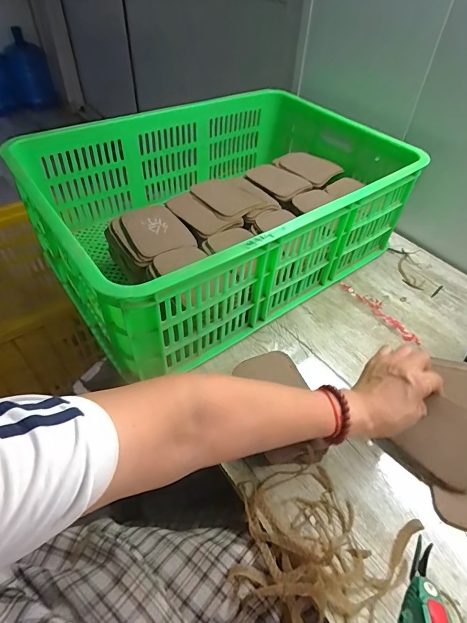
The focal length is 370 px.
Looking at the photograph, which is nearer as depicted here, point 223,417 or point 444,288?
point 223,417

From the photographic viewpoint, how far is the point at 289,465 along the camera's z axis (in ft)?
1.495

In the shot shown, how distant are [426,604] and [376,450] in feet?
0.667

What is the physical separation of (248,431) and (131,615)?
0.692 feet

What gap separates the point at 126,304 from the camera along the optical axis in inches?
15.03

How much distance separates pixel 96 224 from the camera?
2.471 feet

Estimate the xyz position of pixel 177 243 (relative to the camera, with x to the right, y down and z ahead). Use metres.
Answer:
(-0.087, -0.106, 0.567)

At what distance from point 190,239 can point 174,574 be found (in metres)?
0.424

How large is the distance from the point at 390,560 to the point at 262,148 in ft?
2.818

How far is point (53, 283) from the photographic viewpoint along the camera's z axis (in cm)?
130.7

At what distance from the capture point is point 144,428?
259 millimetres

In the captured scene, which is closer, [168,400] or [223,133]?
[168,400]

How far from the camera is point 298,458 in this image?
0.448 meters

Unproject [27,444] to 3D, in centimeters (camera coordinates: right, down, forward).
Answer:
(-10.7, 6.9, 19.6)

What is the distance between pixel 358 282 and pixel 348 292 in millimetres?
36

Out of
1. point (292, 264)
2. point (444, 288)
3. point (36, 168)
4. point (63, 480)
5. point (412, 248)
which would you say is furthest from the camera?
point (412, 248)

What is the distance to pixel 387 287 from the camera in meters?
0.689

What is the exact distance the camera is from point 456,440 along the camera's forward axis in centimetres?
44.6

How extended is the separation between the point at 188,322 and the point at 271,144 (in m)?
0.634

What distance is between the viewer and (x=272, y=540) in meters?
0.401

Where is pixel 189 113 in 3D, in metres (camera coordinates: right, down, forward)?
(-0.092, -0.410, 0.739)

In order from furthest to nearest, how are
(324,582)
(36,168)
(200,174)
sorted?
1. (200,174)
2. (36,168)
3. (324,582)

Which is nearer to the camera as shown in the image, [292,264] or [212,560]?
[212,560]
